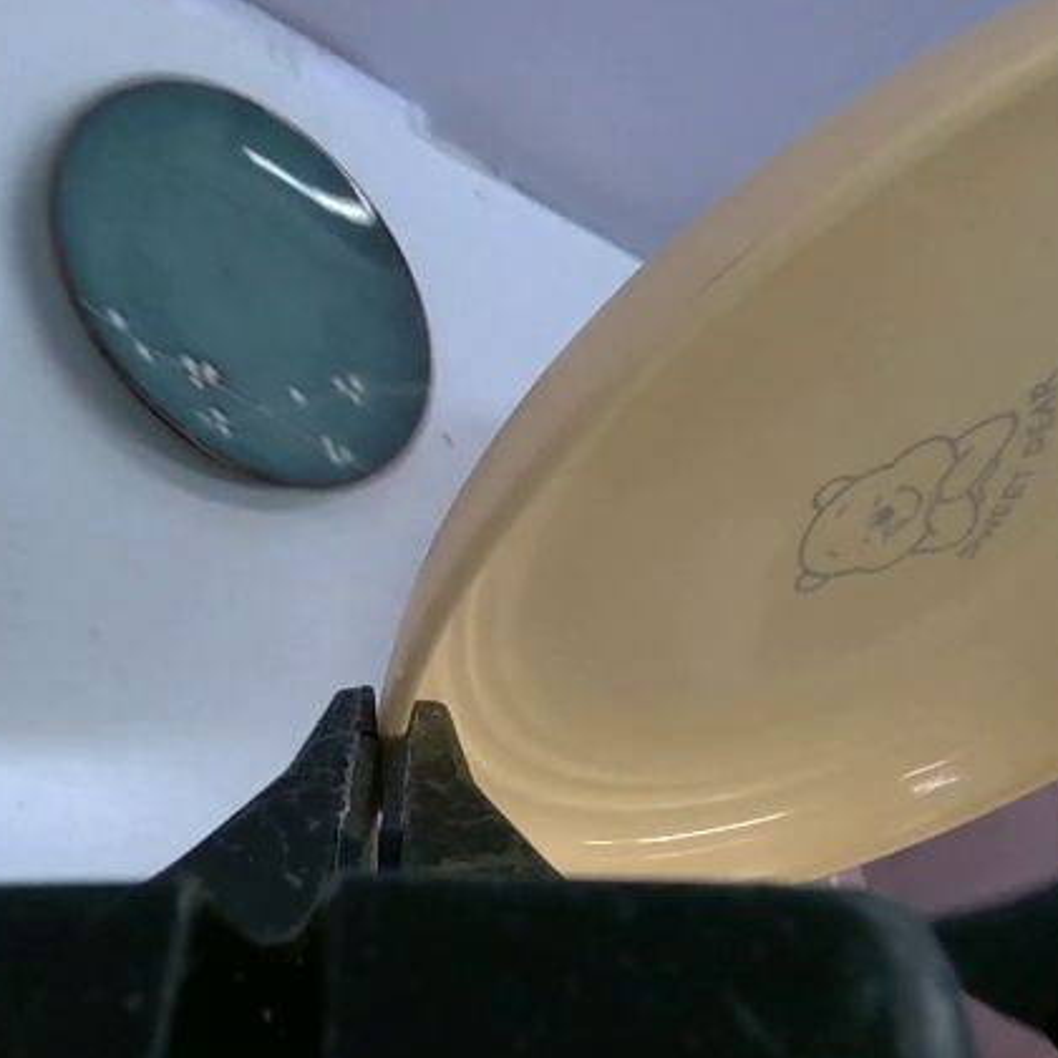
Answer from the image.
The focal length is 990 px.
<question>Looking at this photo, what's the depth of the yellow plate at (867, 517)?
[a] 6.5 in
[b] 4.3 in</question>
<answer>[a] 6.5 in</answer>
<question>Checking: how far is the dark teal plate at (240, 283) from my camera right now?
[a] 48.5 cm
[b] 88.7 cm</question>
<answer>[a] 48.5 cm</answer>
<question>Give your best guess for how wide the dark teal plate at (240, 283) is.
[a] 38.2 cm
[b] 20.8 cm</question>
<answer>[b] 20.8 cm</answer>
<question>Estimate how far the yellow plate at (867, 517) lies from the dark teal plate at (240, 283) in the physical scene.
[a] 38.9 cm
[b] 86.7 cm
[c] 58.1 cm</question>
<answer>[a] 38.9 cm</answer>
